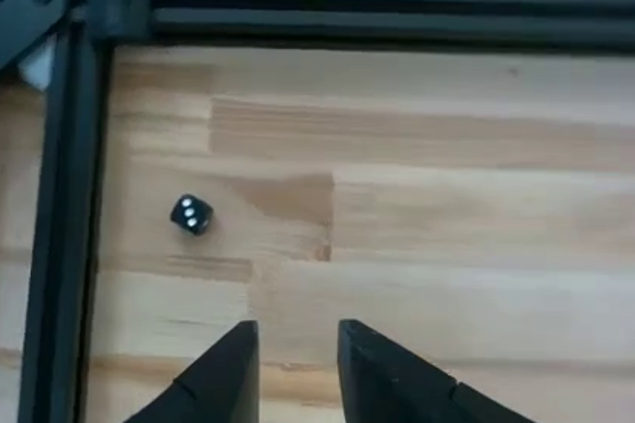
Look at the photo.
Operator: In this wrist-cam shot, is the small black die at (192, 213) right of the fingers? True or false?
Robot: False
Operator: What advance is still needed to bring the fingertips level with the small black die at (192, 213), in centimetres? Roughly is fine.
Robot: 10cm from the fingertips.
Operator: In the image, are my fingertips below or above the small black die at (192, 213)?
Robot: In the image, the fingertips are below the small black die at (192, 213).
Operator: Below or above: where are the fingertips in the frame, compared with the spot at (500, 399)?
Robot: The fingertips appear above the spot at (500, 399) in the frame.
